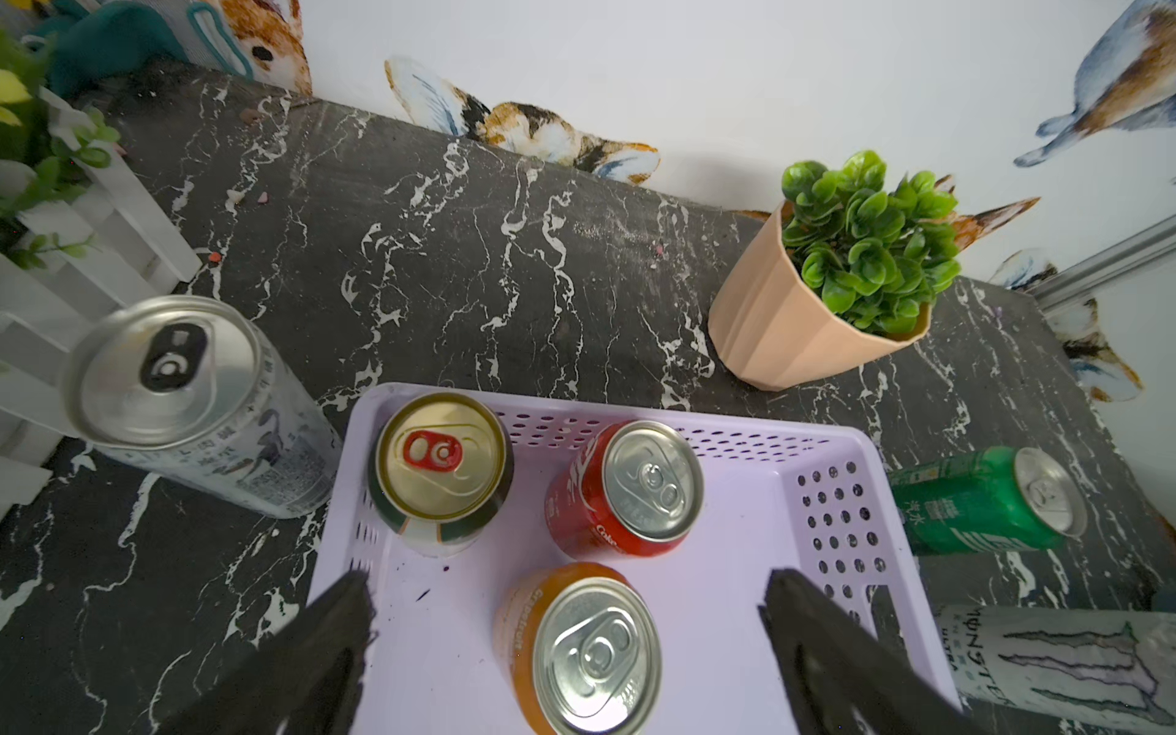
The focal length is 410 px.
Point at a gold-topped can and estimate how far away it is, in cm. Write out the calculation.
Location: (443, 457)
Edge pixels: (385, 425), (494, 515)
Span in the image = √((494 - 385)² + (515 - 425)²) = 141 px
Physical span ≈ 6.0 cm
Depth = focal length · physical span / span in the image = 410 · 6.0 / 141 = 17.4 cm
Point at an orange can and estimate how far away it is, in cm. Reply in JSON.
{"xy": [577, 649], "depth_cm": 16.5}
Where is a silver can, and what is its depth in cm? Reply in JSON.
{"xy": [185, 399], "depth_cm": 13.9}
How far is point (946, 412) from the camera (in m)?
0.449
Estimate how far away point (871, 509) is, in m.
0.286
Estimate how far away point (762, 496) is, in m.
0.344
